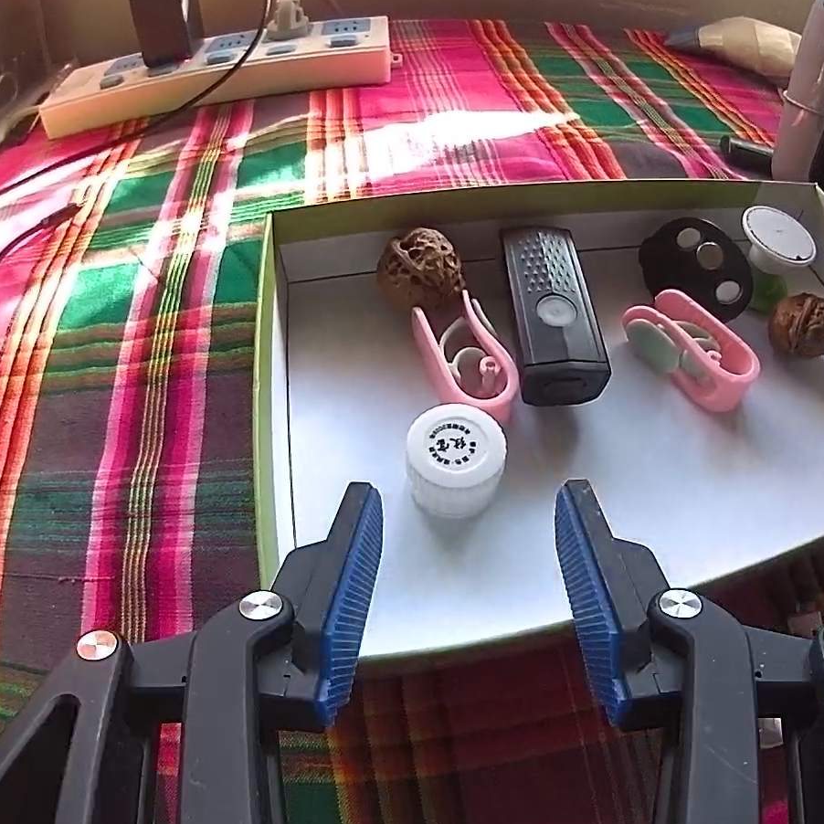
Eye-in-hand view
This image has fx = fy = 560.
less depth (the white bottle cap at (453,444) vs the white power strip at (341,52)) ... the white bottle cap
